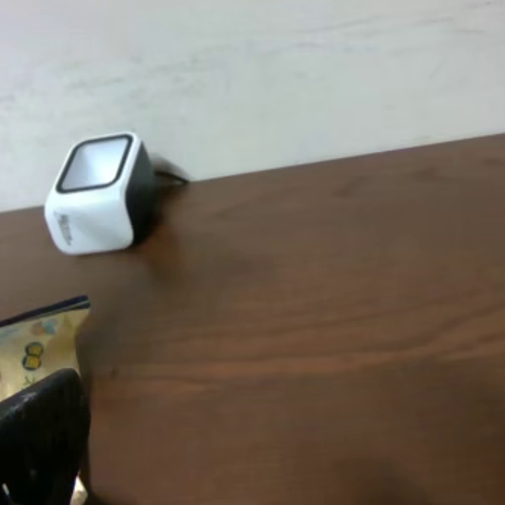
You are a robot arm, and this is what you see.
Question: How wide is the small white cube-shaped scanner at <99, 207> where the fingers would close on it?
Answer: I'd estimate 11.5cm.

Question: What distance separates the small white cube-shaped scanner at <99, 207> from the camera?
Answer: Close to 47.6cm.

